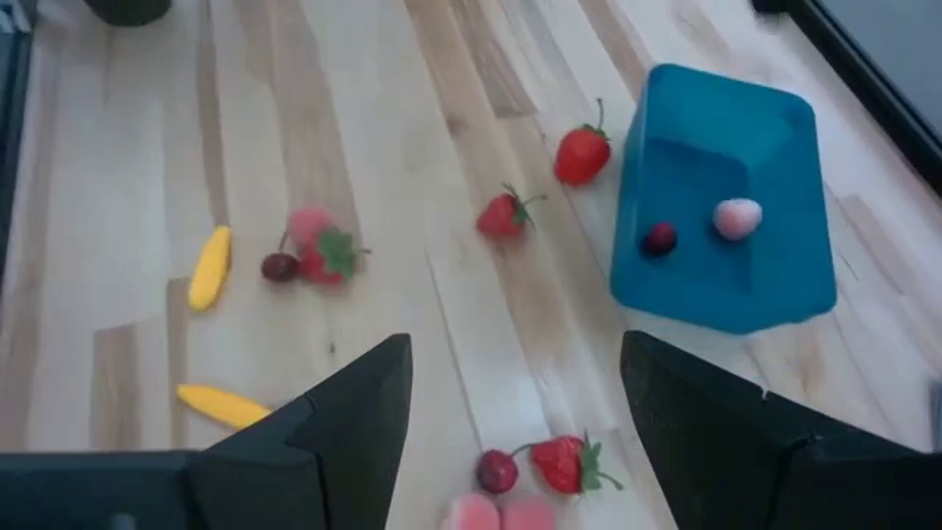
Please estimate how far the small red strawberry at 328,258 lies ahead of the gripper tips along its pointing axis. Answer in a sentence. In the gripper's forward direction, the gap from the tips to the small red strawberry at 328,258 measures 19.3 cm.
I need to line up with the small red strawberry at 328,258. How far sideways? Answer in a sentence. Lining my fingers up with the small red strawberry at 328,258 takes a sideways move of 10.3 cm left.
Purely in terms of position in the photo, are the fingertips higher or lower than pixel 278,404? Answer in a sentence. In the photo, the fingertips appear higher than pixel 278,404.
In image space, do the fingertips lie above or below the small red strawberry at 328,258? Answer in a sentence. The fingertips appear below the small red strawberry at 328,258 in the image.
